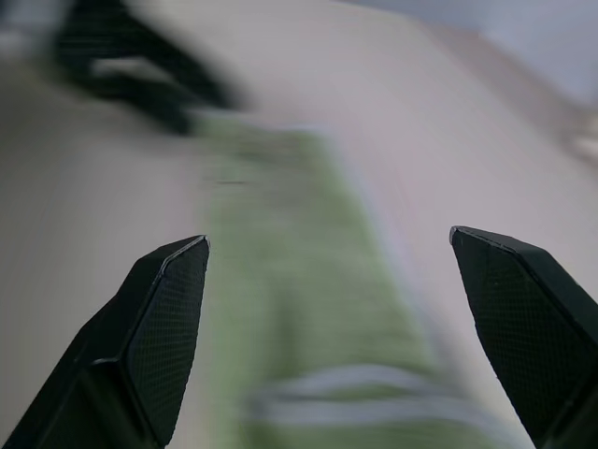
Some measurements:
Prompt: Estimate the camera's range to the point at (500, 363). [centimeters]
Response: 7.9 cm.

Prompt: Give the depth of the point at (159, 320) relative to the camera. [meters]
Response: 0.068 m.

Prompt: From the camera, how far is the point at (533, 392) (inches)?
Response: 2.7 in.

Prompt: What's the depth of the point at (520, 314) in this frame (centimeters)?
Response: 7.1 cm.

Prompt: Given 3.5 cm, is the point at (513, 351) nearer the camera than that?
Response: No.

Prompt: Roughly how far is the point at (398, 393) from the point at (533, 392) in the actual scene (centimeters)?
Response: 11.4 cm.

